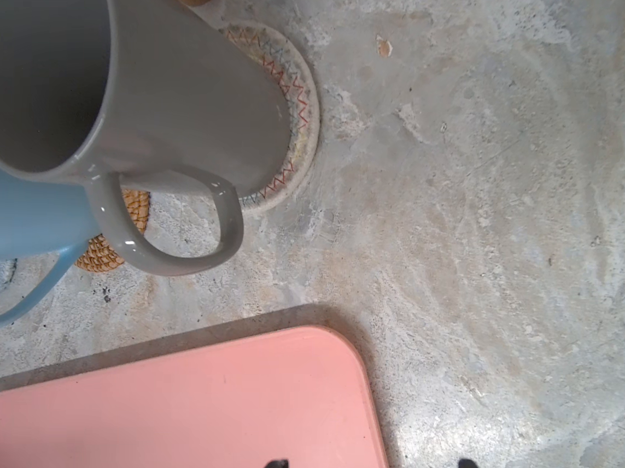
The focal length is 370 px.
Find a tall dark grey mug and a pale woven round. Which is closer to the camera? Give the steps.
Tall dark grey mug: pixel (48, 9), depth ≈ 14.5 cm
Pale woven round: pixel (263, 43), depth ≈ 21.9 cm
Comparison: 14.5 < 21.9
Answer: tall dark grey mug
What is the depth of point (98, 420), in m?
0.300
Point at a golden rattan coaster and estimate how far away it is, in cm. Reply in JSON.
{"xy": [99, 259], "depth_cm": 27.9}
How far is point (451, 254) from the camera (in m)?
0.207
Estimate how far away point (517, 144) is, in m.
0.191
